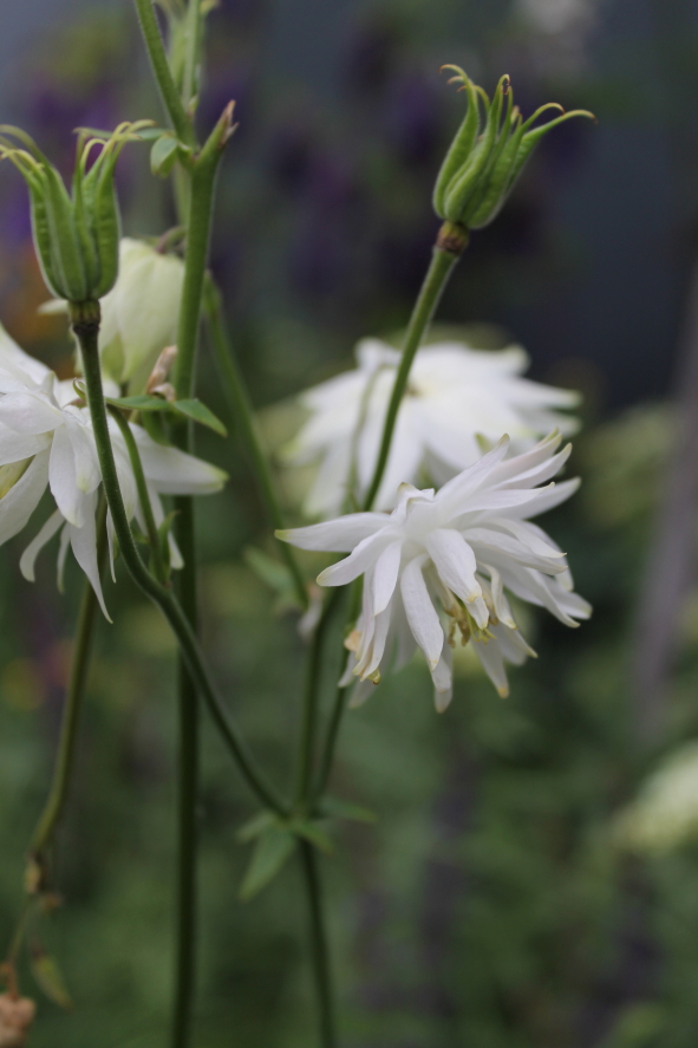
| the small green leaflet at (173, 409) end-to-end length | 2 cm. |
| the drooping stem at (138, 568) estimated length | 8 cm. |
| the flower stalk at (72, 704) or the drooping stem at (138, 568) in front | The drooping stem. |
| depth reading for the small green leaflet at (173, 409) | 21 cm. |
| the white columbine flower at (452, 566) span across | 4 cm. |
